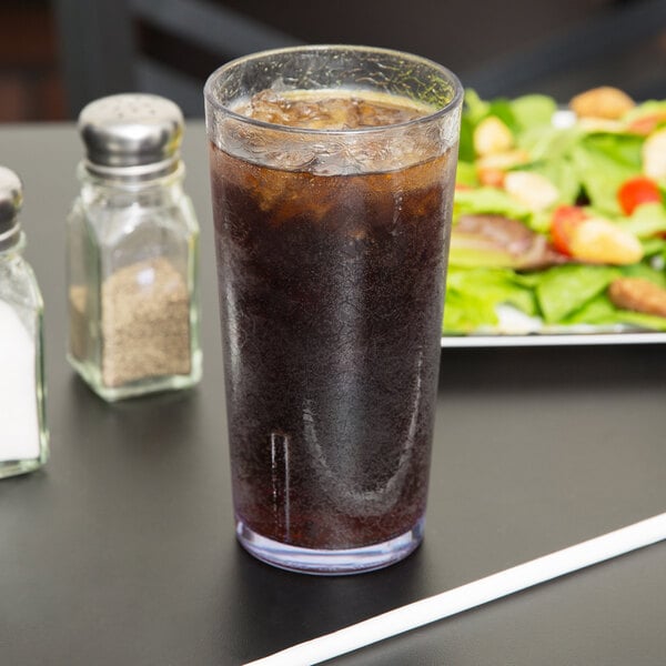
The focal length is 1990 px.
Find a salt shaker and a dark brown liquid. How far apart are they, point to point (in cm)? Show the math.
Salt shaker: pixel (133, 252), depth ≈ 73.2 cm
Dark brown liquid: pixel (331, 346), depth ≈ 60.6 cm
Difference in the image plane ≈ 8.0 cm
Depth difference = 73.2 - 60.6 = 12.6 cm
Straight-line distance = √(difference in the image plane² + depth difference²) = √(8.0² + 12.6²) = 14.9 cm
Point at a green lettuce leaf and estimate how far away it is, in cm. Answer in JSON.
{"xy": [482, 298], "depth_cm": 77.3}
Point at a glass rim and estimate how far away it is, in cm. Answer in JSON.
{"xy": [328, 131], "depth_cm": 58.0}
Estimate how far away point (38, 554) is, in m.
0.65
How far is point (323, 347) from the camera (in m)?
0.61
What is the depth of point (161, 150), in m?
0.72
